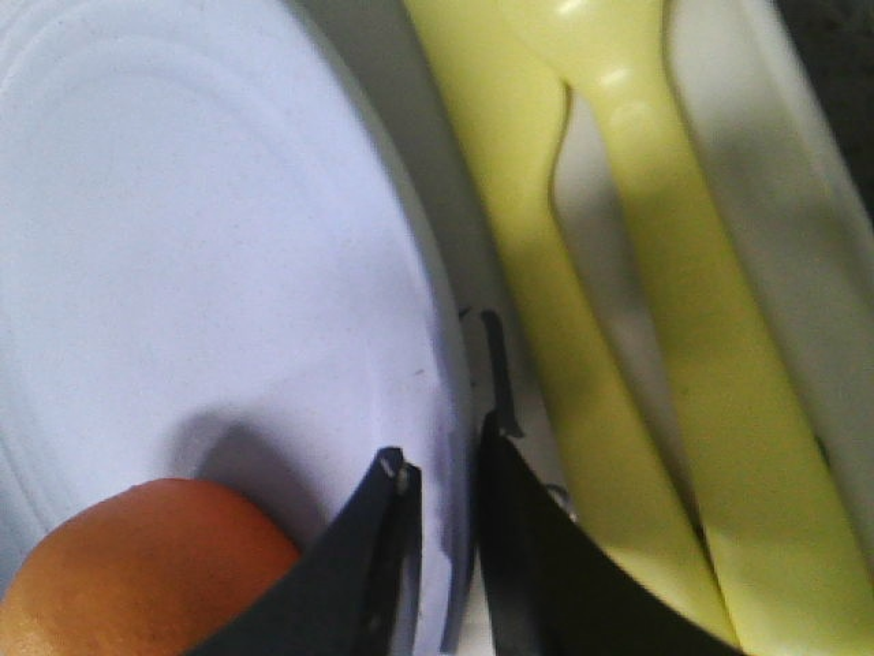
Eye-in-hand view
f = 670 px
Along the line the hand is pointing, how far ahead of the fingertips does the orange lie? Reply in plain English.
Measured along the approach axis, the fingertips are short of the orange by 0.6 cm.
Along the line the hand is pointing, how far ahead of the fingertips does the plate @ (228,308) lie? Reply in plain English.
Measured along the approach axis, the fingertips are short of the plate @ (228,308) by 5.2 cm.
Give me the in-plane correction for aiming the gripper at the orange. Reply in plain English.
The gripper is lined up with the orange once it moves 6.0 cm to the left and 2.3 cm down.
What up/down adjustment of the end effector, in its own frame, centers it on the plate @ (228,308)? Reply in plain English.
Seen from the wrist camera, the plate @ (228,308) sits off the gripper axis vertically, at 1.6 cm up.
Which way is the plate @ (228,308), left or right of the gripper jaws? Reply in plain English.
In the photo, the plate @ (228,308) is found to the left of the gripper.
